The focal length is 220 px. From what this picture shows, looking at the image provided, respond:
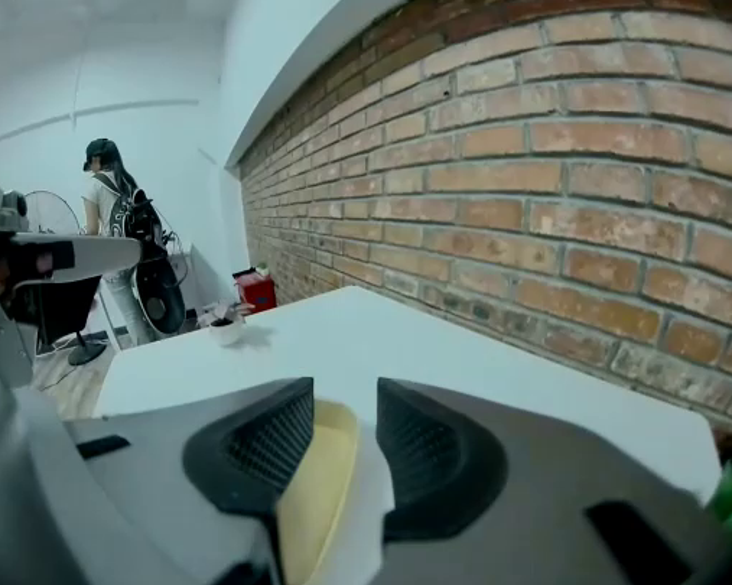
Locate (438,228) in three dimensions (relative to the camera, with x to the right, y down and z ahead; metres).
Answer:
(0.140, -0.120, 0.401)

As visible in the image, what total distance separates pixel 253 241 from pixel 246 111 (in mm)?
1039

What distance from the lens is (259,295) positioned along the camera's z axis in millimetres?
1339

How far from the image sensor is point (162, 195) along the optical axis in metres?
1.29

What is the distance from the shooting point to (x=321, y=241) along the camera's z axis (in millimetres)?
749

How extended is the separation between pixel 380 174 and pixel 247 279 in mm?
1248

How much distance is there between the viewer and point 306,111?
0.62m

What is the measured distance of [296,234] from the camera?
89.5 centimetres

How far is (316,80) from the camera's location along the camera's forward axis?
1.722ft

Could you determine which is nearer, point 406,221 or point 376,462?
point 376,462

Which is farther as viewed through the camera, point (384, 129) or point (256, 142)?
point (256, 142)

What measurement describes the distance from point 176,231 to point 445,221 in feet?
7.03

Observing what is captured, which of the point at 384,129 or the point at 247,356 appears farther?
the point at 384,129

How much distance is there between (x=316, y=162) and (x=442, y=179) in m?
0.48

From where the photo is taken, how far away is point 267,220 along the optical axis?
1176 millimetres

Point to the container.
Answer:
(311, 488)

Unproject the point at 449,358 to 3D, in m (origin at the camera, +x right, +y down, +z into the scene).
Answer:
(0.131, 0.104, 0.330)

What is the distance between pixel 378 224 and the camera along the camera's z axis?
0.52m
